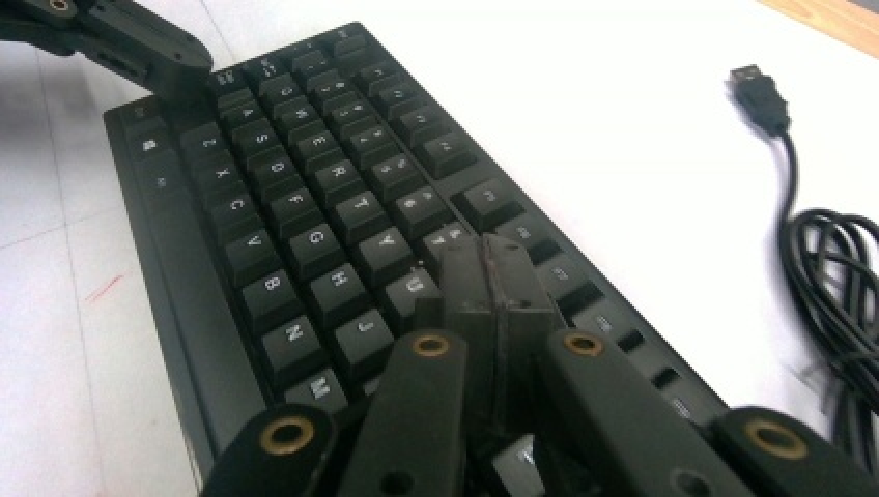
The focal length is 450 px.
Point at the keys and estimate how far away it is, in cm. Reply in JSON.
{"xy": [312, 249], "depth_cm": 14.6}
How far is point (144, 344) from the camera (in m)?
0.150
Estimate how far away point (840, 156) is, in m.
0.200
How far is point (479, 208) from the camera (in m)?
0.154
